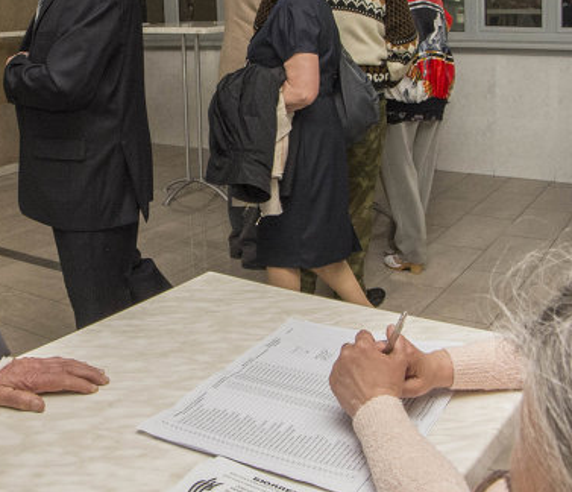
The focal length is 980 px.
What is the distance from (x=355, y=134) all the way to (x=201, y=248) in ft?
6.82

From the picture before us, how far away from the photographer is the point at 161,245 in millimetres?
5664

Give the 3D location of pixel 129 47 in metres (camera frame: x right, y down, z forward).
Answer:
(-0.53, -0.67, 3.29)

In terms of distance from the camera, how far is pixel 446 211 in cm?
632

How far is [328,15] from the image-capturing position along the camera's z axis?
350 cm

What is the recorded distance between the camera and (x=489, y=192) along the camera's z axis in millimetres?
6837

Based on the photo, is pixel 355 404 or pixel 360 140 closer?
pixel 355 404

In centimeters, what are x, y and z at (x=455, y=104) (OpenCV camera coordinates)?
(122, -103, 742)

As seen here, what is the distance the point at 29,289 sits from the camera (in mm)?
5007

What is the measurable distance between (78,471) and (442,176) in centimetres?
624

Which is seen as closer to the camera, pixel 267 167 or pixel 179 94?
pixel 267 167

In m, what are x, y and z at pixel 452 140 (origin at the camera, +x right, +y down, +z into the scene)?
(1.20, -0.77, 7.47)

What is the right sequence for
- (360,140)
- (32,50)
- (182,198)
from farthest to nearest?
1. (182,198)
2. (360,140)
3. (32,50)

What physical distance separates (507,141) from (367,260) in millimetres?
2392

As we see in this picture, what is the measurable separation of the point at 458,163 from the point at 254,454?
20.7 ft

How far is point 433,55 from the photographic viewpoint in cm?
500

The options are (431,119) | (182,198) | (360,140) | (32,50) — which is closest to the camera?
(32,50)

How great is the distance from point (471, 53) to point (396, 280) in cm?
294

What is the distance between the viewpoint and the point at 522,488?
0.70 meters

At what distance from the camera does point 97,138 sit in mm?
3267

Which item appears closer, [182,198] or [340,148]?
[340,148]

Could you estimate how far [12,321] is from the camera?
4.51 m

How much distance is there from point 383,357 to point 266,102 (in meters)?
2.05
